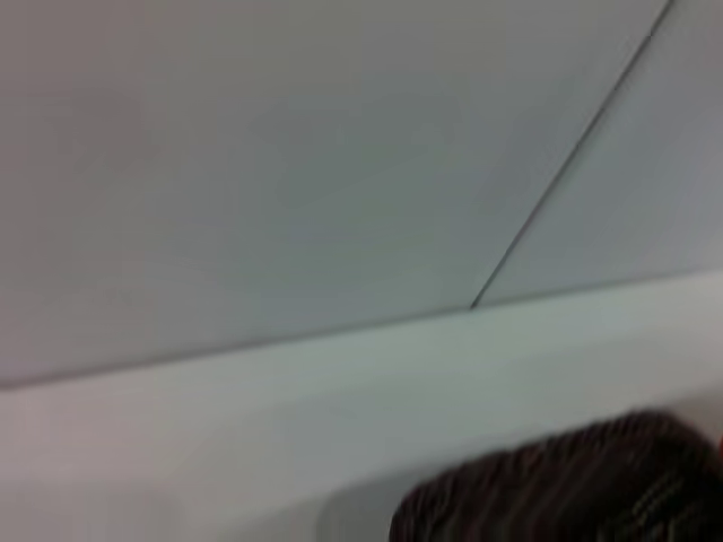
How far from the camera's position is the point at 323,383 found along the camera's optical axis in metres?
0.454

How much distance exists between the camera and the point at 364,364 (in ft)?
1.552

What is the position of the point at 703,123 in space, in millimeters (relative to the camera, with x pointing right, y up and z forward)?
(228, 99, 455)

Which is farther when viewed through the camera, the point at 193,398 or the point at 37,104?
the point at 193,398

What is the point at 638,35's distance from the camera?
358 millimetres

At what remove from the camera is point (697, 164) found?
49.8cm

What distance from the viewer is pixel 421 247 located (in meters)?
0.444

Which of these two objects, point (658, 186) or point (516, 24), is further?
point (658, 186)

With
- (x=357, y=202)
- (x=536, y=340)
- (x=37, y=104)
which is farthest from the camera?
(x=536, y=340)

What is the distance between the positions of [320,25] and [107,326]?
209mm

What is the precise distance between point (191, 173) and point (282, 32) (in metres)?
0.080

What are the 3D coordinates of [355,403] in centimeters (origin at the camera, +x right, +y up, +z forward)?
(0.1, -8.5, 45.0)

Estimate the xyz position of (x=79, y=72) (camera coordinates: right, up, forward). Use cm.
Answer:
(-10.0, 7.4, 25.5)

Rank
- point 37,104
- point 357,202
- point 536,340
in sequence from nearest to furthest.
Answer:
point 37,104 < point 357,202 < point 536,340

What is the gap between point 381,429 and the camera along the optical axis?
0.442 meters

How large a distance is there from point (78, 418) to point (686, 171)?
437mm

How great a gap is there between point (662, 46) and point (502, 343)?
23.7 centimetres

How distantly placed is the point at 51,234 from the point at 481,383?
1.001ft

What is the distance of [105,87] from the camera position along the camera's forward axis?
0.263m

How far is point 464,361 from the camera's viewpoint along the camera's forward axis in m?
0.500

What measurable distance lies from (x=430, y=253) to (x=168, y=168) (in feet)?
0.658

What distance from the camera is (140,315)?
1.274ft

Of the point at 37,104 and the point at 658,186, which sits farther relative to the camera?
the point at 658,186
